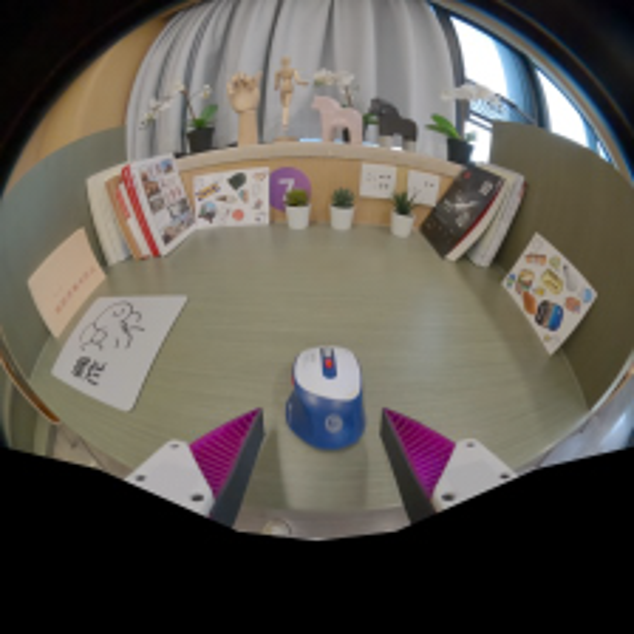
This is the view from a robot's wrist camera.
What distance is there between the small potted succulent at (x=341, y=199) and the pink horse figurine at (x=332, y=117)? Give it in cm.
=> 25.3
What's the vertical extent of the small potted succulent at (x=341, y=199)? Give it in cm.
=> 8.8
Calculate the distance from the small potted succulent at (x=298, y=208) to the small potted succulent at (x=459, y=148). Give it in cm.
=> 47.8
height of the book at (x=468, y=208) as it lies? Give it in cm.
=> 20.2
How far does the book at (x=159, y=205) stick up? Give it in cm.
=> 21.8
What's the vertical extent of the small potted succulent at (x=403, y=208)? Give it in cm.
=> 9.7
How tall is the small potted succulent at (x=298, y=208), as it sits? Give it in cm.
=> 8.3
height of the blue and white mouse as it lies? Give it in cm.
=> 4.0
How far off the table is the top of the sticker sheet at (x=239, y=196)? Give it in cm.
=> 12.9
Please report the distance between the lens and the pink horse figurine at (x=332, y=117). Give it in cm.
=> 48.7
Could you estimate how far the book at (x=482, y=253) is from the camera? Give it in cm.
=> 45.3
